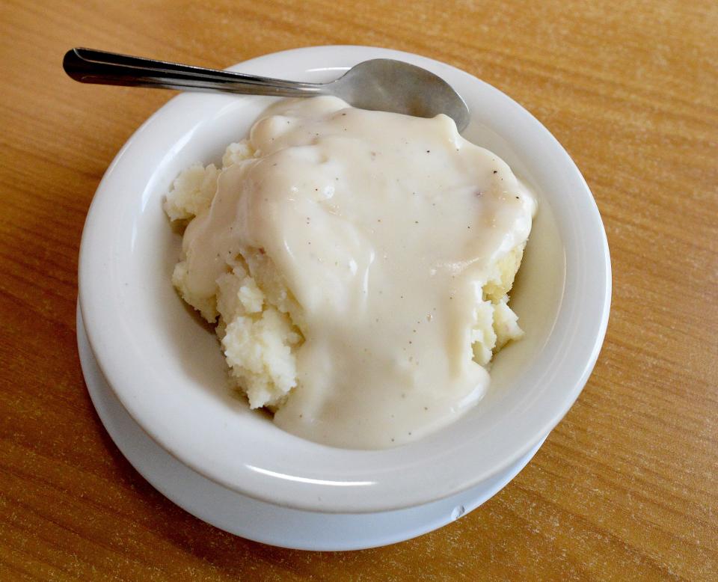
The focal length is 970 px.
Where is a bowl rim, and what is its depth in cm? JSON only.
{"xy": [336, 483], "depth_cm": 28.0}
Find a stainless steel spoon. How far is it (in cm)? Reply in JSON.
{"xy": [349, 87], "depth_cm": 36.7}
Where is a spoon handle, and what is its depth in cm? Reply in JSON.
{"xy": [174, 75], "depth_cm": 34.6}
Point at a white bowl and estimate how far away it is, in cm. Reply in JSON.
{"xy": [191, 353], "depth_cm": 31.7}
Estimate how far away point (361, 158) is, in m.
0.33
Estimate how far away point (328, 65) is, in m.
0.37
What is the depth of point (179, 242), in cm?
34.0
